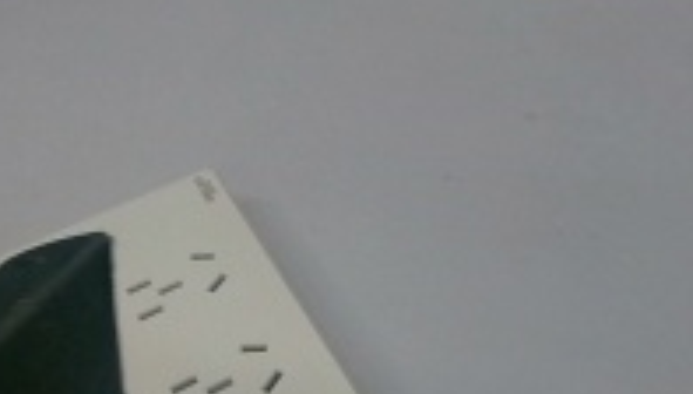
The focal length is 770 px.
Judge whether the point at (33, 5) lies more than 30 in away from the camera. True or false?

False

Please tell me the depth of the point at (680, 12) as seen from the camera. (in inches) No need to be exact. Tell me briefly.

The depth of the point at (680, 12) is 15 in.

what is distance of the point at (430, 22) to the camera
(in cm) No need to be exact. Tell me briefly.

From the viewpoint of this photo, the point at (430, 22) is 39 cm away.

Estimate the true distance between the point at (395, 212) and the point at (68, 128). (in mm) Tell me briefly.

Measured in 3D, the distance from the point at (395, 212) to the point at (68, 128) is 165 mm.

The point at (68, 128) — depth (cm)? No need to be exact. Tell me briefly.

In this image, the depth of the point at (68, 128) is roughly 36 cm.

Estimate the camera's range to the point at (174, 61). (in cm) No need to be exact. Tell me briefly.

In this image, the depth of the point at (174, 61) is roughly 39 cm.

